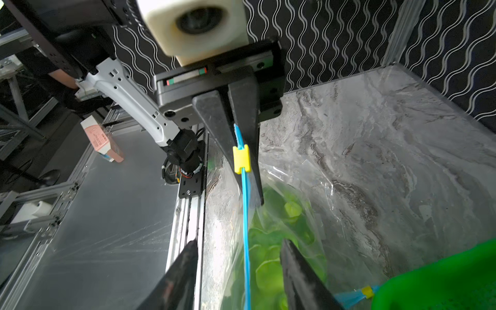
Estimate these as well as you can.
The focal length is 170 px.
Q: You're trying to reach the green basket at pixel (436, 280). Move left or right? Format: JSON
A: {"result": "right"}
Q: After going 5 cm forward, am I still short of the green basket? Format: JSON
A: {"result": true}
